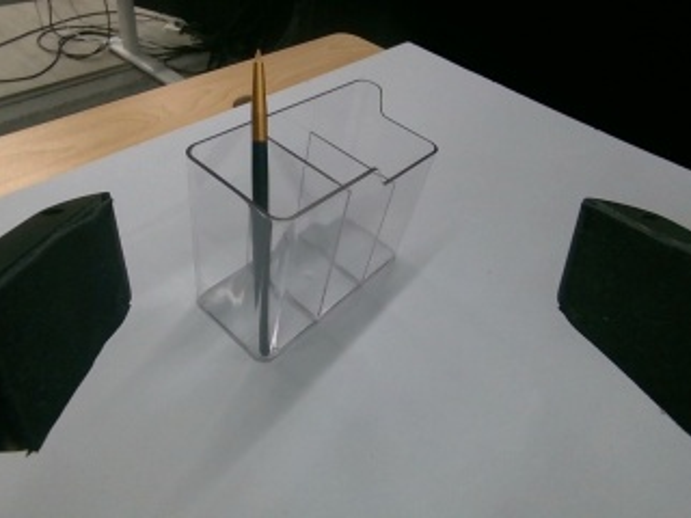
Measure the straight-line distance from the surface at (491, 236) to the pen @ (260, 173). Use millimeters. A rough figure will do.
204 mm
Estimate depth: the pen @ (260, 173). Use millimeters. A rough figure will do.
218 mm
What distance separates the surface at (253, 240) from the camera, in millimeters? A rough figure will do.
189 mm
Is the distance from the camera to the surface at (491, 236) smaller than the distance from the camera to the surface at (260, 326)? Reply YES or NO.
NO
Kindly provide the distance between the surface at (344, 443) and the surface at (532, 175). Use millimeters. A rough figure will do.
309 mm
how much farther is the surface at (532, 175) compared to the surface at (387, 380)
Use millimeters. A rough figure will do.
174 mm
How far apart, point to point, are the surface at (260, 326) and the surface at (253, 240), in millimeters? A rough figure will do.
56 mm
